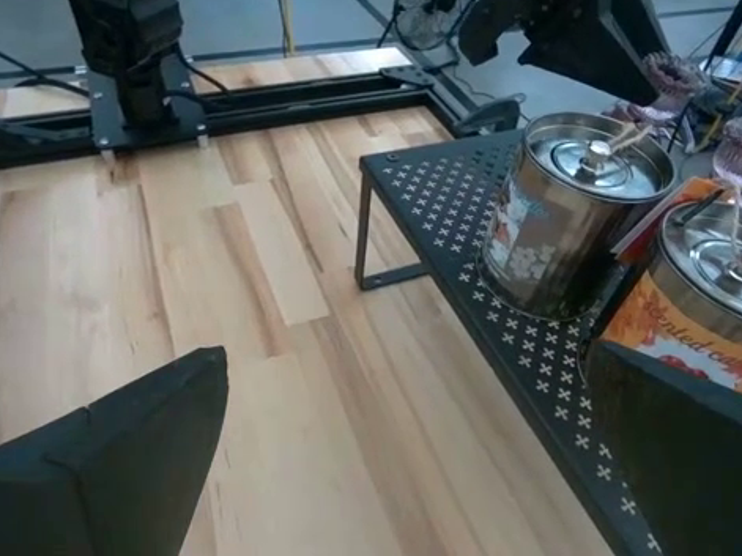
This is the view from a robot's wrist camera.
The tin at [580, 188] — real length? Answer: 112 mm.
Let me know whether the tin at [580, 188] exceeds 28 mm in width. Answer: Yes.
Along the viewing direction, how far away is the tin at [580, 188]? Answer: 232 mm.
